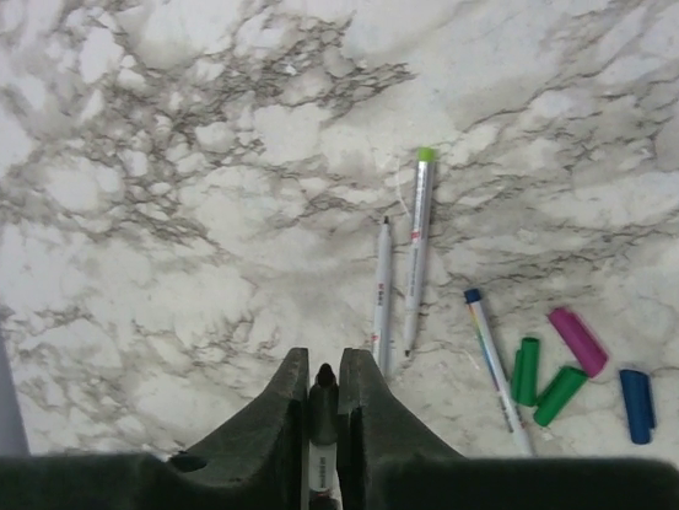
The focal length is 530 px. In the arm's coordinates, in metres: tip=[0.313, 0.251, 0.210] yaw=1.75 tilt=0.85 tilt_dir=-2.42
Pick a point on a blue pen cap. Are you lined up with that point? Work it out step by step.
Blue pen cap: pixel (636, 385)
Going straight down, the gripper lands at: (508, 273)
Gap right in the image: about 0.072 m
Gap up in the image: about -0.055 m
Image right, in the arm's axes = (cos(yaw), sin(yaw)) = (cos(1.75), sin(1.75)) = (-0.178, 0.984)
Image up, in the arm's axes = (-sin(yaw), cos(yaw)) = (-0.984, -0.178)
Move = gap right * image right + gap up * image up = 0.072 * (-0.178, 0.984) + (-0.055) * (-0.984, -0.178) = (0.041, 0.081) m
Goal = tip + move = (0.313, 0.251) + (0.041, 0.081) = (0.354, 0.332) m
Distance to move = sqrt(0.041^2 + 0.081^2) = 0.091 m
Lined up (within 0.02 m)? 0.091 >= 0.02, so no
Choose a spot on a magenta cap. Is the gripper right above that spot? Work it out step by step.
Magenta cap: pixel (578, 338)
Going straight down, the gripper lands at: (508, 273)
Gap right in the image: about 0.042 m
Gap up in the image: about -0.032 m
Image right, in the arm's axes = (cos(yaw), sin(yaw)) = (cos(1.75), sin(1.75)) = (-0.178, 0.984)
Image up, in the arm's axes = (-sin(yaw), cos(yaw)) = (-0.984, -0.178)
Move = gap right * image right + gap up * image up = 0.042 * (-0.178, 0.984) + (-0.032) * (-0.984, -0.178) = (0.024, 0.047) m
Goal = tip + move = (0.313, 0.251) + (0.024, 0.047) = (0.337, 0.298) m
Distance to move = sqrt(0.024^2 + 0.047^2) = 0.053 m
Lined up (within 0.02 m)? 0.053 >= 0.02, so no
